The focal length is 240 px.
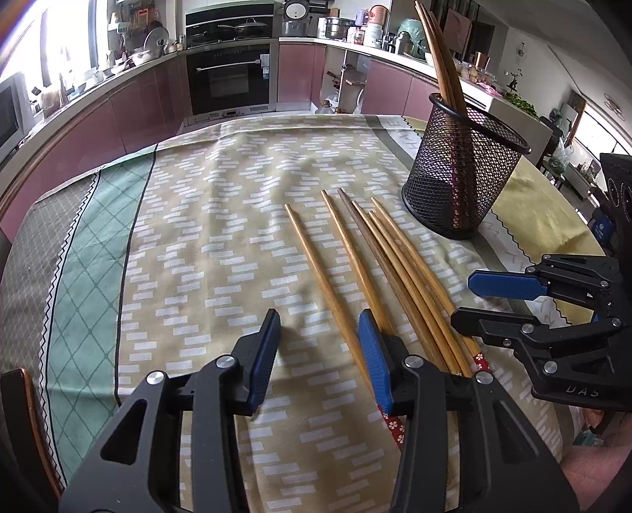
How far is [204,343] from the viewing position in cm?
11.6

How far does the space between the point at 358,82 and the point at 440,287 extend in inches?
67.71

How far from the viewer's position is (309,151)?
0.241 m

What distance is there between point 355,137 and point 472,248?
0.624 ft

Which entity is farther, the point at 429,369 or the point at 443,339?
the point at 443,339

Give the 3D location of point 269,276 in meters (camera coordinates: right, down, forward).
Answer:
(-0.030, 0.013, 0.146)

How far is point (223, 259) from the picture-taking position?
15.0cm

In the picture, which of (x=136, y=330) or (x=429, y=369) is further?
(x=136, y=330)

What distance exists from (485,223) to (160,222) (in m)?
0.295

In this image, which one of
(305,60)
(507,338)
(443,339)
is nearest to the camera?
(507,338)

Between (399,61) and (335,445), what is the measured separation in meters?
1.249

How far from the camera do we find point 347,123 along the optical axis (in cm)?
28.8

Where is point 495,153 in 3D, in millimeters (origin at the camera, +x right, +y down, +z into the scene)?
(117, -68, 119)

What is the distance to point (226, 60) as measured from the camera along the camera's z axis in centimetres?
151.3

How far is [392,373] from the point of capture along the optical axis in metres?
0.070

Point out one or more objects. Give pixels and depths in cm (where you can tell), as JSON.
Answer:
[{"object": "black mesh cup", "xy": [462, 174]}, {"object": "oven", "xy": [229, 79], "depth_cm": 168.1}, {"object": "patterned tablecloth", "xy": [217, 217], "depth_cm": 17.1}]

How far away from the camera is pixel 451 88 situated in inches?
5.65

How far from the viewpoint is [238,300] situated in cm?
13.5
